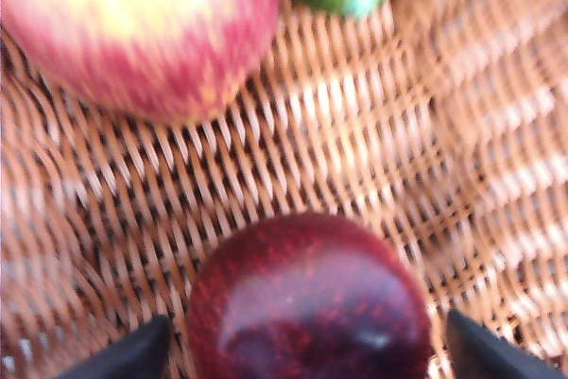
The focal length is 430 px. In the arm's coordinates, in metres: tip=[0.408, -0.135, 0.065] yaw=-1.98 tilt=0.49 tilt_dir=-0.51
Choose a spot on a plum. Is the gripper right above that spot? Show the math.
Plum: pixel (310, 329)
Spot straight below the gripper: (313, 324)
Gap right in the picture ≈ -0.002 m
Gap up in the picture ≈ 0.002 m
Picture right, in the arm's axes = (cos(yaw), sin(yaw)) = (cos(-1.98), sin(-1.98)) = (-0.398, -0.917)
Picture up, in the arm's axes = (-sin(yaw), cos(yaw)) = (0.917, -0.398)
Move = gap right × picture right + gap up × picture up = -0.002 × (-0.398, -0.917) + 0.002 × (0.917, -0.398) = (0.003, 0.001) m
Target = tip + move = (0.408, -0.135) + (0.003, 0.001) = (0.411, -0.134) m
Length of the move = √(0.003² + 0.001²) = 0.003 m
Lined up (within 0.02 m)? 0.003 < 0.02, so yes
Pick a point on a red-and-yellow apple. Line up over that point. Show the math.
Red-and-yellow apple: pixel (141, 50)
Spot straight below the gripper: (313, 324)
Gap right in the picture ≈ -0.039 m
Gap up in the picture ≈ 0.063 m
Picture right, in the arm's axes = (cos(yaw), sin(yaw)) = (cos(-1.98), sin(-1.98)) = (-0.398, -0.917)
Picture up, in the arm's axes = (-sin(yaw), cos(yaw)) = (0.917, -0.398)
Move = gap right × picture right + gap up × picture up = -0.039 × (-0.398, -0.917) + 0.063 × (0.917, -0.398) = (0.073, 0.011) m
Target = tip + move = (0.408, -0.135) + (0.073, 0.011) = (0.481, -0.124) m
Length of the move = √(0.073² + 0.011²) = 0.074 m
Lined up before the move (within 0.02 m)? 0.074 ≥ 0.02, so no
